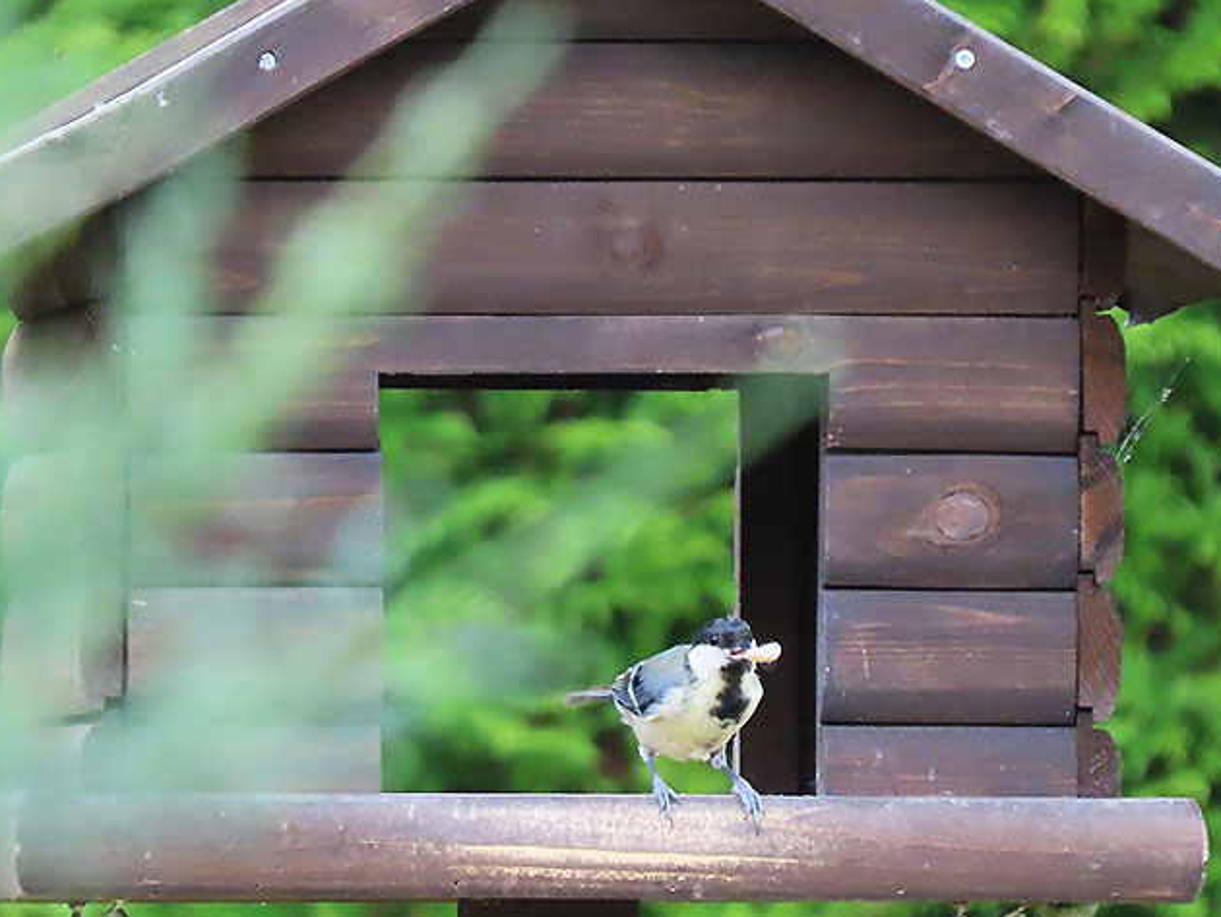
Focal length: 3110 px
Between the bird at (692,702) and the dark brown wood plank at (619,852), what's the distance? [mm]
193 mm.
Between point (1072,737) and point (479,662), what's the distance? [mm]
622 mm.
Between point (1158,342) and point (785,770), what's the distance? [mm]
439 mm.
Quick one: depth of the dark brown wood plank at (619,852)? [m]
1.326 m.
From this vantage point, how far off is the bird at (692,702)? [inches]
59.4 in.
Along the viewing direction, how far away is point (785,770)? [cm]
172.5 cm.
